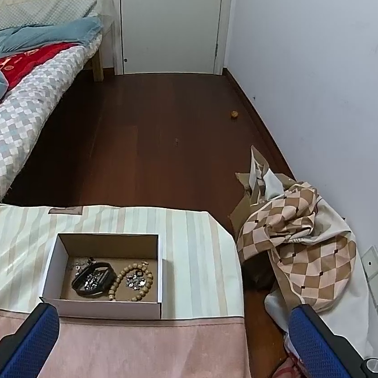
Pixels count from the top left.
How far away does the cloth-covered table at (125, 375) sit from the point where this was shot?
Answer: 12.9 in.
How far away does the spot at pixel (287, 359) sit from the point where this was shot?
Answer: 27.5 in.
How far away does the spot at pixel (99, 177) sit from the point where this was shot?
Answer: 50.1 in.
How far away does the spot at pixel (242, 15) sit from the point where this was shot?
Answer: 68.3 in.
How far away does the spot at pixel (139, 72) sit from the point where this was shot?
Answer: 88.7 in.
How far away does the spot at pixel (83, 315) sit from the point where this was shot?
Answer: 14.8 in.
